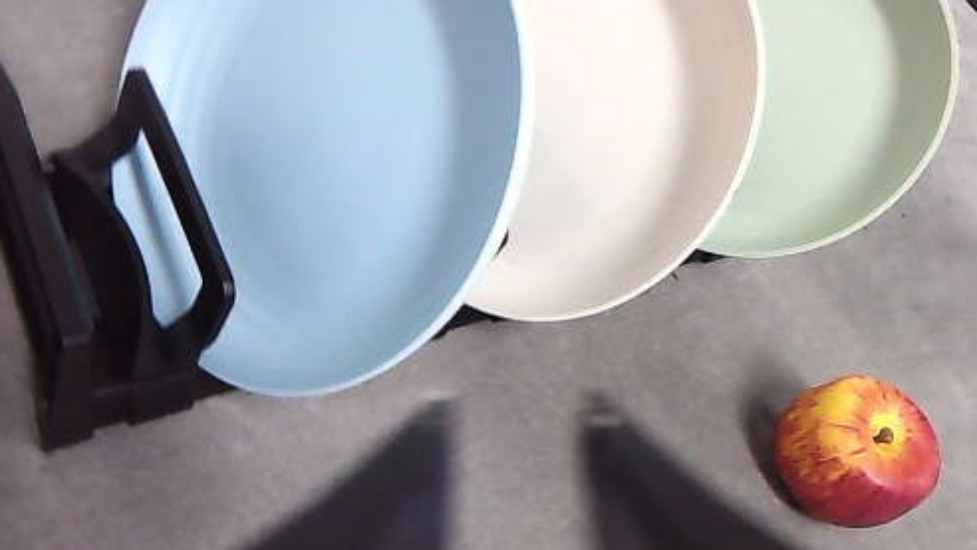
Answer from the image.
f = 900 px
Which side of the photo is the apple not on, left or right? left
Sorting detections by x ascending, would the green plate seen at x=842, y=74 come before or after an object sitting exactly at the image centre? after
